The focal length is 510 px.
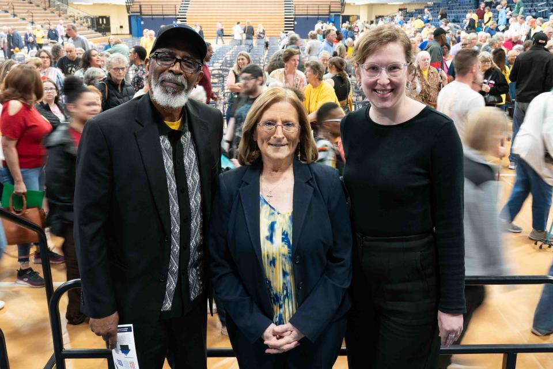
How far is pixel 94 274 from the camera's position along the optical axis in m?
1.61

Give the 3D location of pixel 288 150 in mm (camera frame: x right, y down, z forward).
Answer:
(41, -118, 1774)

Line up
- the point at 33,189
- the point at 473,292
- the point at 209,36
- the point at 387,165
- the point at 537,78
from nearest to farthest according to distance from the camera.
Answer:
the point at 387,165 < the point at 473,292 < the point at 33,189 < the point at 537,78 < the point at 209,36

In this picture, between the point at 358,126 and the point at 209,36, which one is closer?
the point at 358,126

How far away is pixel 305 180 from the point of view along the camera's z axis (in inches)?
70.1

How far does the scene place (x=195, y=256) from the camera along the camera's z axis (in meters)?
1.78

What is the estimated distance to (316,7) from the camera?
102 feet

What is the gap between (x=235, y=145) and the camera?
404 centimetres

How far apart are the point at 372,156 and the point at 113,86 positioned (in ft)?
13.6

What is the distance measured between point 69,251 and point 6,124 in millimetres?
1178

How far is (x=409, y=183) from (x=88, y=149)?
101cm

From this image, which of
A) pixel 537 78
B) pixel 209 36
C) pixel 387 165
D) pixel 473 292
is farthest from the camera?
pixel 209 36

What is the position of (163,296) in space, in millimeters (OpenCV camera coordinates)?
(-381, 378, 1710)

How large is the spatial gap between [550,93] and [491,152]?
1644 millimetres

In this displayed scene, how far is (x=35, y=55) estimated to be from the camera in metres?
7.66

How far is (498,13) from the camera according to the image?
61.4 feet

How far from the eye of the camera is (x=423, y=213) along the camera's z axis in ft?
5.47

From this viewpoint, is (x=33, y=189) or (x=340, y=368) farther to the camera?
(x=33, y=189)

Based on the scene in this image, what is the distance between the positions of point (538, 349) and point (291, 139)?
1431mm

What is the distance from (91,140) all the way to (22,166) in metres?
2.67

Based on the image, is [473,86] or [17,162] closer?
[17,162]

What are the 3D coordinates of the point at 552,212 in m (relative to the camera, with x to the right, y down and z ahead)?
(2.92, 0.29, 5.36)

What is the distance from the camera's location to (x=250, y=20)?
2872 cm
